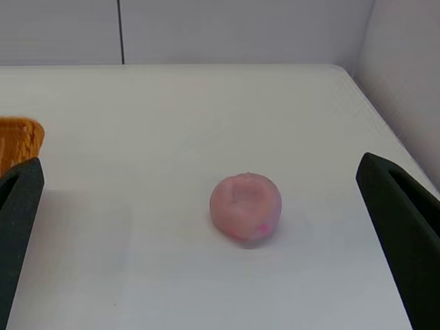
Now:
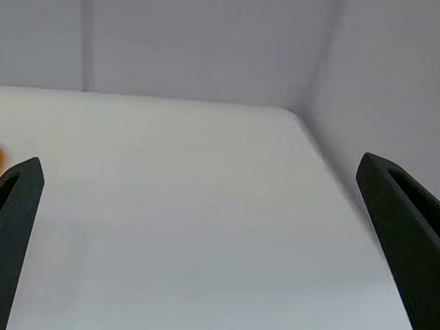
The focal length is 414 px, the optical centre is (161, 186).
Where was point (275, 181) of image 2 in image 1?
[324, 143]
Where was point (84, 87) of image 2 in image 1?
[122, 60]
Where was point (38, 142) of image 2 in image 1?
[76, 118]
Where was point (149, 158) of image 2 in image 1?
[189, 127]
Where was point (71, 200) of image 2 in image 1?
[112, 173]
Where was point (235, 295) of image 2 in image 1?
[285, 261]
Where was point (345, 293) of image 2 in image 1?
hidden
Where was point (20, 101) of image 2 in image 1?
[57, 79]
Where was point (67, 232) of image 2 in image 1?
[110, 204]
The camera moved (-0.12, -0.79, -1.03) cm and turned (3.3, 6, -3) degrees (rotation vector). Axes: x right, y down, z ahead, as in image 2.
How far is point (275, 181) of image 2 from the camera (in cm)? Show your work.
Same point in image 1: (324, 143)
Lens distortion: small
Corrected for the turn = (324, 143) rotated by (-3.3, -6, 3) degrees = (277, 175)
Disparity in y = 175 - 181 = -6 px, too small to triangulate
Depth by eye ≈ 50.5 cm
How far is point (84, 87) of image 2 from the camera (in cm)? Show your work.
Same point in image 1: (122, 60)
Lens distortion: small
Corrected for the turn = (122, 60) rotated by (-3.3, -6, 3) degrees = (85, 81)
Disparity in y = 81 - 87 = -6 px, too small to triangulate
Depth by eye ≈ 66.4 cm
